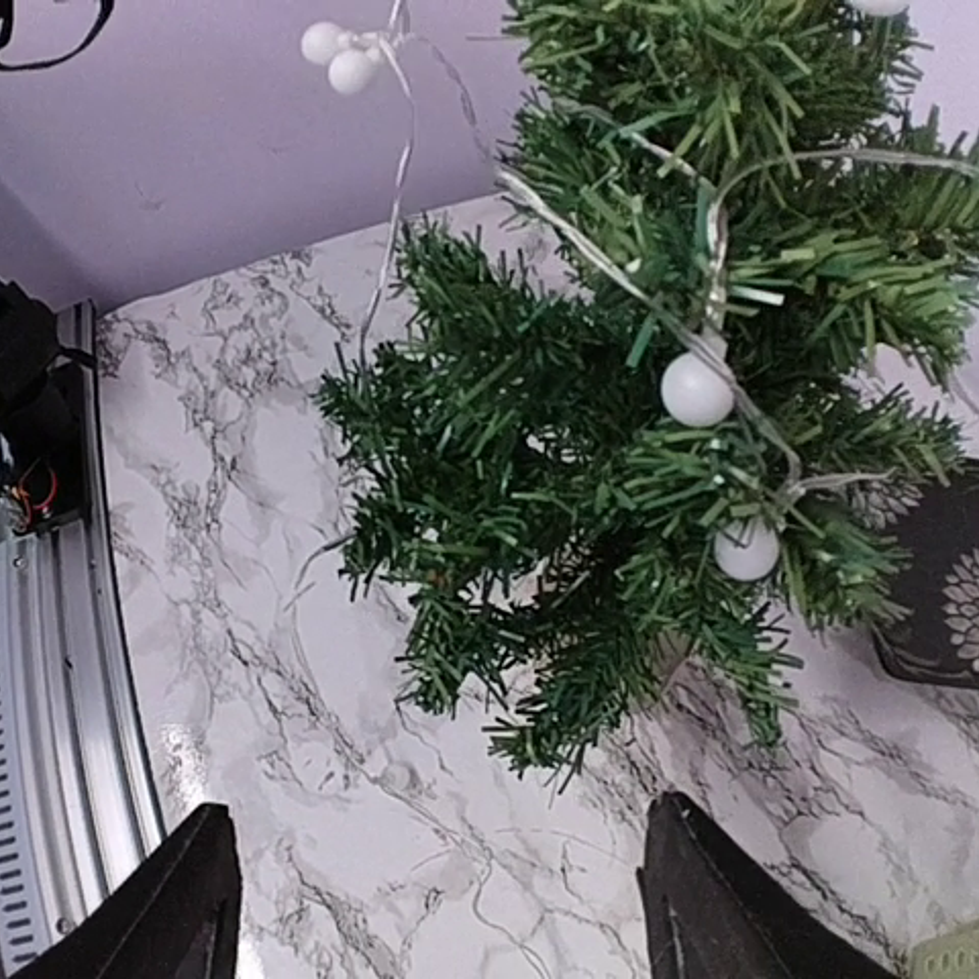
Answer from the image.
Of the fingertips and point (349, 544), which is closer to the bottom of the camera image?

The fingertips are closer to the bottom edge than point (349, 544).

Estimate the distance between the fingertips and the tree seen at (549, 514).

Close to 0.112 m.

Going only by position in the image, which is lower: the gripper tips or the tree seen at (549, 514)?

The gripper tips are lower in the image.

